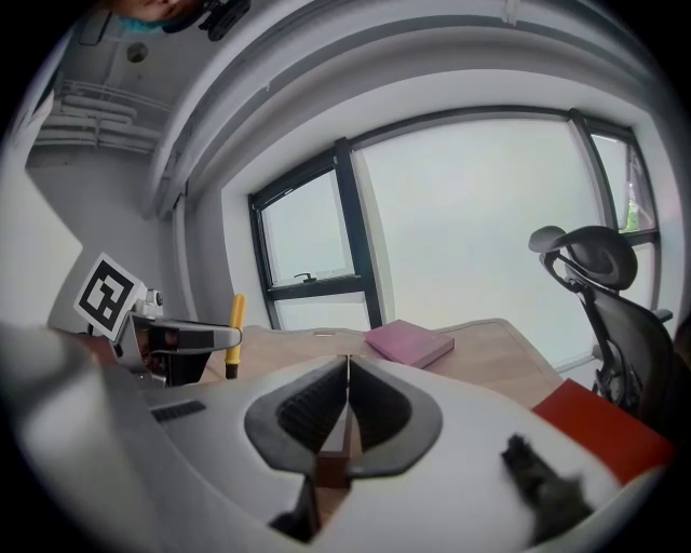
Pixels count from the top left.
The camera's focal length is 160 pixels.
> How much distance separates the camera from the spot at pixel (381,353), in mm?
442 mm.
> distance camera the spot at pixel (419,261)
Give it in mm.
868 mm.
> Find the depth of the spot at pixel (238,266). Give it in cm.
110.2 cm.
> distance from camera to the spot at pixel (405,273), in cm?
90.9 cm.
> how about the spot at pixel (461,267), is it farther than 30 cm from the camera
Yes.
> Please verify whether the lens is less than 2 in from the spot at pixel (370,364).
No.
